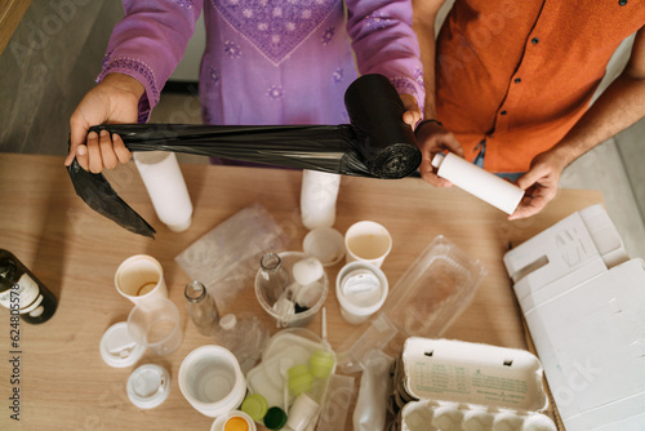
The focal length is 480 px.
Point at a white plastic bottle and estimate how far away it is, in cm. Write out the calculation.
Pixel: (479, 182)
Endpoints: (434, 158), (519, 203)
Size in pixels = sqrt((519 - 434)^2 + (203 - 158)^2) = 96 px
Real size: about 15.2 cm
Distance from the camera = focal length * real size / size in pixels = 480 * 15.2 / 96 = 76.0 cm
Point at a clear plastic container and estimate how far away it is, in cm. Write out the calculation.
Pixel: (419, 302)
Endpoints: (342, 369), (470, 257)
Size in pixels = sqrt((470 - 342)^2 + (369 - 257)^2) = 170 px
Real size: about 29.9 cm
Distance from the camera = focal length * real size / size in pixels = 480 * 29.9 / 170 = 84.4 cm
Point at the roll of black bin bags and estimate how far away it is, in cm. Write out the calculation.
Pixel: (274, 146)
Endpoints: (70, 177), (408, 125)
Size in pixels = sqrt((408 - 70)^2 + (177 - 125)^2) = 342 px
Real size: about 49.8 cm
Distance from the camera = focal length * real size / size in pixels = 480 * 49.8 / 342 = 69.9 cm
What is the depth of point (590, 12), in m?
0.858
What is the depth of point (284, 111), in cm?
101.9
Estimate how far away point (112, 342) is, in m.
0.781
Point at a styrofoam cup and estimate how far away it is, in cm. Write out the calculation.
Pixel: (212, 381)
Endpoints: (194, 350), (230, 410)
Size in pixels = sqrt((230 - 194)^2 + (410 - 350)^2) = 70 px
Real size: about 10.5 cm
Distance from the camera = focal length * real size / size in pixels = 480 * 10.5 / 70 = 72.0 cm
